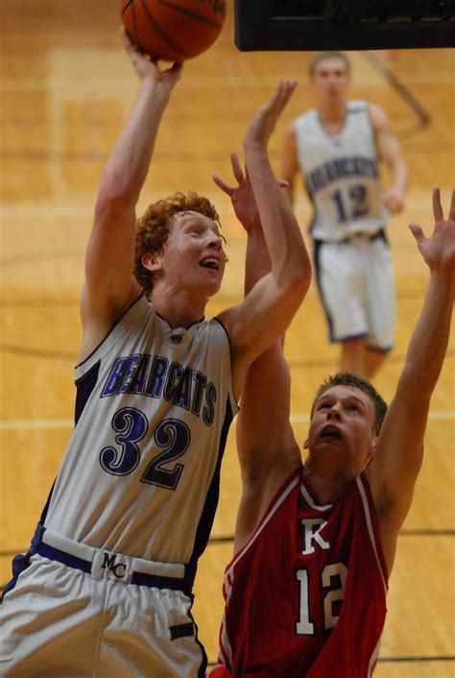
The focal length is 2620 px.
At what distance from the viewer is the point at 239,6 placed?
8.19 metres

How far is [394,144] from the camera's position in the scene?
17.6 m

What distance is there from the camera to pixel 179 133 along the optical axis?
31.4m

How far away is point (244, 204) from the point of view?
27.6 feet

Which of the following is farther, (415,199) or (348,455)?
(415,199)

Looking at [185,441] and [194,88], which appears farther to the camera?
[194,88]

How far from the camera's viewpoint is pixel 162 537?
7.43m

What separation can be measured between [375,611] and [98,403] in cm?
115

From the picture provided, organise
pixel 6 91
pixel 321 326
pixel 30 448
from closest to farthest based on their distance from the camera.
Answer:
pixel 30 448
pixel 321 326
pixel 6 91

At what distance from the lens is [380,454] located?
8187mm

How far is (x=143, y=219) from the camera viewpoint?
27.5 feet

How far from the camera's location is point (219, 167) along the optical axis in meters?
28.0

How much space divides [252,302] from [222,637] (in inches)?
42.6

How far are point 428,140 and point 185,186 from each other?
4799 mm

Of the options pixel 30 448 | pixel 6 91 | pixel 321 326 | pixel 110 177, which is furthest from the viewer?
pixel 6 91

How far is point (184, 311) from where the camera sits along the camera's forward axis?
7.93 metres

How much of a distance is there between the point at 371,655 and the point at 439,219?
137 cm

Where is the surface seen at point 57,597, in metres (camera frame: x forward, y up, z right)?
(7.21, -0.71, -0.47)

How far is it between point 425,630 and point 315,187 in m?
5.85

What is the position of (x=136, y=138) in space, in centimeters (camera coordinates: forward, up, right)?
(732, 56, -25)

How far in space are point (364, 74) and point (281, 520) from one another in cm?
2891

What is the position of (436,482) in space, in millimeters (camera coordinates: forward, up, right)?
(15539, -851, 1238)

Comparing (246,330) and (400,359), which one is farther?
(400,359)
